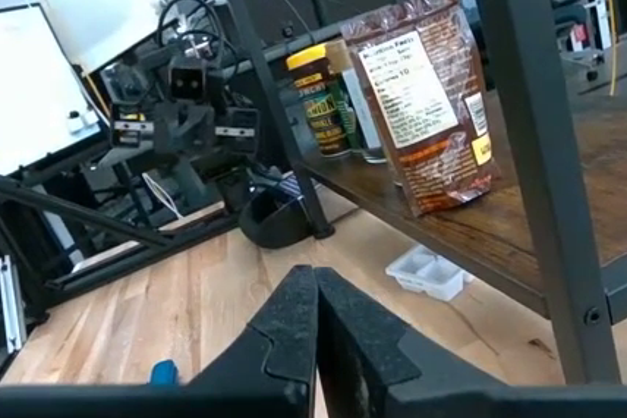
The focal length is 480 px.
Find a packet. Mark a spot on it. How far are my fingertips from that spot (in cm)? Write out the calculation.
Where the fingertips would meet: pixel (317, 285), depth: about 10.9 cm
Packet: pixel (429, 101), depth: about 28.0 cm
Forward = object depth - fingertip depth = 28.0 - 10.9 = 17.1 cm
Right of the fingertips: about 8.3 cm
Down from the fingertips: about -7.9 cm
Straight-line distance = sqrt(forward^2 + right^2 + down^2) = sqrt(17.1^2 + 8.3^2 + (-7.9)^2) = 20.6 cm
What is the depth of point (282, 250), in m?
0.625
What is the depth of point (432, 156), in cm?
28.4
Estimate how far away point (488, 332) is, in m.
0.346
